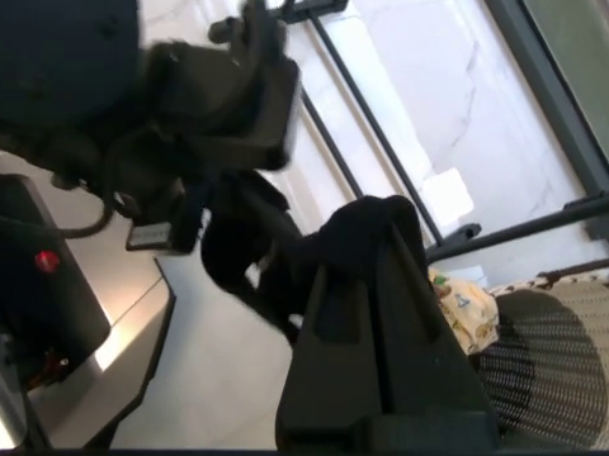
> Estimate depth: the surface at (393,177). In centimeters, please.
104.5
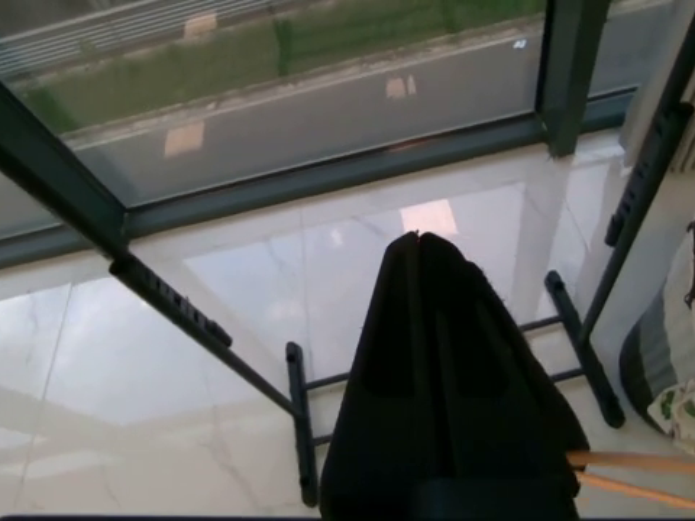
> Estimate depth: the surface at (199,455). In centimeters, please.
122.4
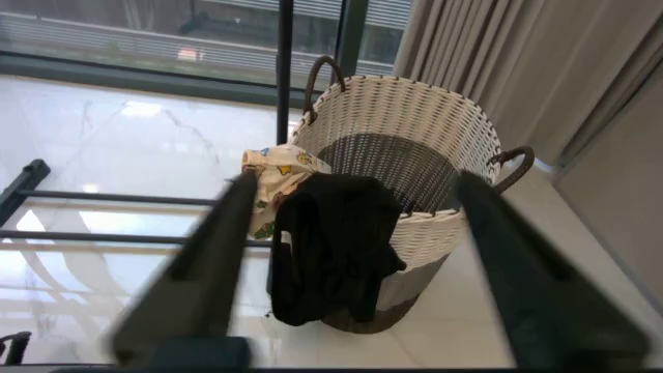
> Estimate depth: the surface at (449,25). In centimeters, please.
102.8
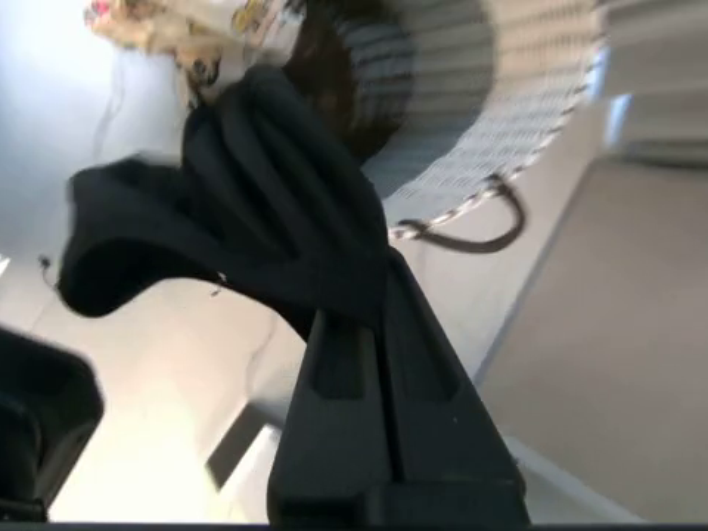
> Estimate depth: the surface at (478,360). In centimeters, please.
129.5
